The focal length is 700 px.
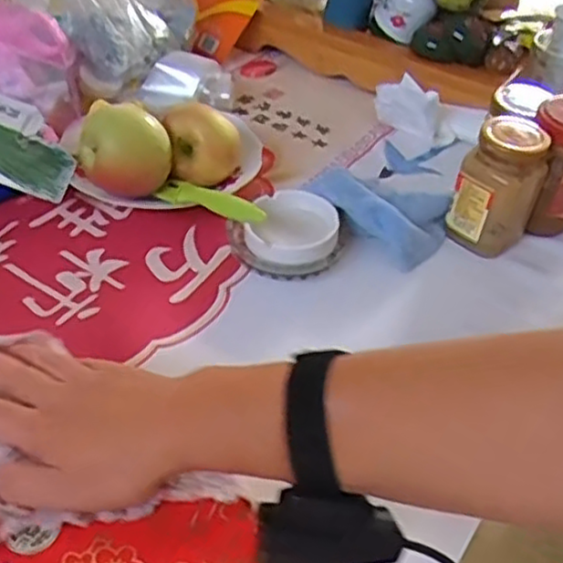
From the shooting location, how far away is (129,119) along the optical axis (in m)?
0.601

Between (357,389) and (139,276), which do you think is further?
(139,276)

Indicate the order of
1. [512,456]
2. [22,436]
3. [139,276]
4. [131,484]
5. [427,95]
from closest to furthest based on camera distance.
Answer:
[512,456] < [131,484] < [22,436] < [139,276] < [427,95]

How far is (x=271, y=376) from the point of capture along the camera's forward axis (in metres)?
0.331

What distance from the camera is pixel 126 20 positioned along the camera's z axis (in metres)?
0.740

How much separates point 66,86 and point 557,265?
0.501m

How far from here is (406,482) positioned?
30.4 cm

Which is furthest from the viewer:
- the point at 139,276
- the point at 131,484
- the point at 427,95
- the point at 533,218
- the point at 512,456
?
the point at 427,95

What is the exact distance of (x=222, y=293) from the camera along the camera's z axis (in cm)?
59.7

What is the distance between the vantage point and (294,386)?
0.322 meters

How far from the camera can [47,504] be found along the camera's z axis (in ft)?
1.137

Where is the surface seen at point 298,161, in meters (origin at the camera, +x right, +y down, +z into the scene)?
(0.019, -0.131, 0.769)

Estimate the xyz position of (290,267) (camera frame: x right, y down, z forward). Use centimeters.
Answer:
(0.8, -1.1, 58.8)

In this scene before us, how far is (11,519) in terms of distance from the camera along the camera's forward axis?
34.8 centimetres

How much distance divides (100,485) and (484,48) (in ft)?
2.194

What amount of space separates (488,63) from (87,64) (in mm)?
446

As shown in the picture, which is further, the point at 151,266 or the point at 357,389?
the point at 151,266

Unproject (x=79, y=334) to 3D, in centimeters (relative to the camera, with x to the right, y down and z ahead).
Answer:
(-15.9, 4.2, 54.9)

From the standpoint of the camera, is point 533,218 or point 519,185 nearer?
point 519,185

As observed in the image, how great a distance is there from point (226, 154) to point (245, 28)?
33.0cm

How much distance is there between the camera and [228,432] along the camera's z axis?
1.063 feet

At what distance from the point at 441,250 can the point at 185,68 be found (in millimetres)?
343

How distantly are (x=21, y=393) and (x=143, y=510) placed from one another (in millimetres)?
103
